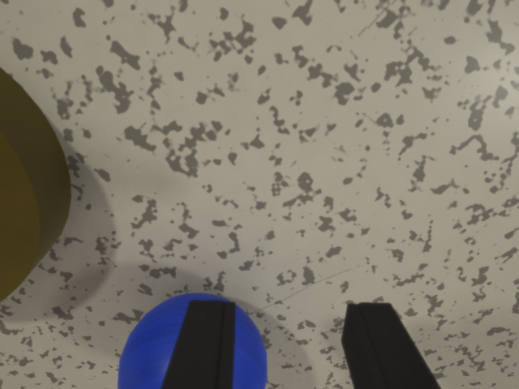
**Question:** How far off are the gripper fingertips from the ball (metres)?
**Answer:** 0.060 metres

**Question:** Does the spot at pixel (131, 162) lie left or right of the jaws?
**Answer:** left

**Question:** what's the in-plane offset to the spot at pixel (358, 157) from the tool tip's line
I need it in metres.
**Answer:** 0.031 metres right / 0.016 metres up

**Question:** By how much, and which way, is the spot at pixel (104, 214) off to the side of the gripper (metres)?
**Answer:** 0.067 metres left

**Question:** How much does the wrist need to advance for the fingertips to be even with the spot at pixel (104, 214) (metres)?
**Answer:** 0.067 metres

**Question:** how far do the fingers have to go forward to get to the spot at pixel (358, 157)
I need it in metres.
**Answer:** 0.066 metres

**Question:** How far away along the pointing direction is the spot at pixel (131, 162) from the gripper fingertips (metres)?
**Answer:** 0.067 metres

